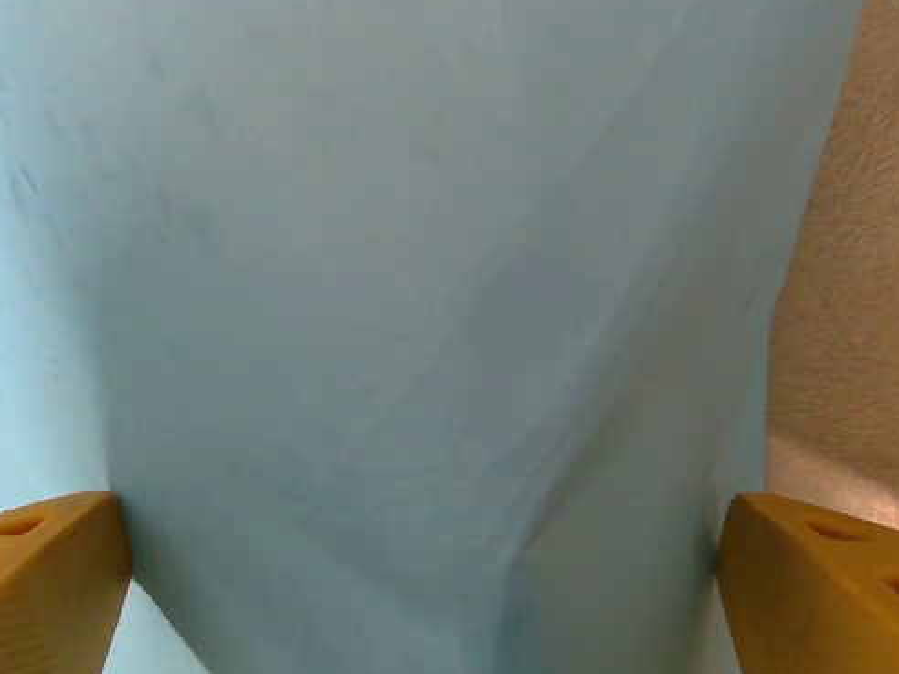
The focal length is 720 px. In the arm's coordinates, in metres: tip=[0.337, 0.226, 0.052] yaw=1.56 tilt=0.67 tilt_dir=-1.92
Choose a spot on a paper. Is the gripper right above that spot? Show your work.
Paper: at (388, 200)
Going straight down, the gripper lands at: (424, 527)
Gap right in the image ≈ -0.004 m
Gap up in the image ≈ 0.043 m
Image right, in the arm's axes = (cos(yaw), sin(yaw)) = (cos(1.56), sin(1.56)) = (0.011, 1.000)
Image up, in the arm's axes = (-sin(yaw), cos(yaw)) = (-1.000, 0.011)
Move = gap right × image right + gap up × image up = -0.004 × (0.011, 1.000) + 0.043 × (-1.000, 0.011) = (-0.043, -0.004) m
New position = tip + move = (0.337, 0.226) + (-0.043, -0.004) = (0.294, 0.222) m
Length of the move = √((-0.043)² + (-0.004)²) = 0.043 m
Lined up (within 0.02 m)? 0.043 ≥ 0.02, so no
